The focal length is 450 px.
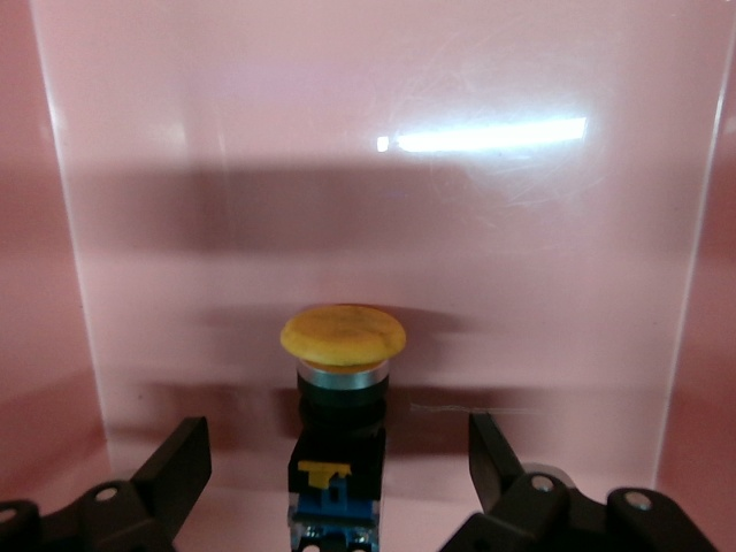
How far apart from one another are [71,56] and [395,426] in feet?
0.552

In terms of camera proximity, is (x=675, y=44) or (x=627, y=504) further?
(x=675, y=44)

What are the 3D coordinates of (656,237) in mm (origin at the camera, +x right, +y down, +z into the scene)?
(90, -13, 139)

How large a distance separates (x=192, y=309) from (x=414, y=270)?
0.268 ft

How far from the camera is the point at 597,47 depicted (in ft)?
0.425

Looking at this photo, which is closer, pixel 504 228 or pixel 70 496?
pixel 504 228

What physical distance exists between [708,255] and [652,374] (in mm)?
43

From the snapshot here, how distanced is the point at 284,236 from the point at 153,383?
7.9cm

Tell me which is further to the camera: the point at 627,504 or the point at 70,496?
the point at 70,496

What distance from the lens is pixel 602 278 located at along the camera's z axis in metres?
0.144

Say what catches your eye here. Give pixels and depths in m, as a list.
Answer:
- button [340,398]: 0.139 m

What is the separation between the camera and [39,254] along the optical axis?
0.511 ft

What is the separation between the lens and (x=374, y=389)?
0.142 metres

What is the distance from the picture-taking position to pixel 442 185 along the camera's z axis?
0.143 metres

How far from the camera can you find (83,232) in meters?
0.160

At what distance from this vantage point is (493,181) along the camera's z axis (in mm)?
141

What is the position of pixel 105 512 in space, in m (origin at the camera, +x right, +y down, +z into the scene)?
(-0.060, 0.053, 0.100)

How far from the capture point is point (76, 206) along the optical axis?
158 millimetres
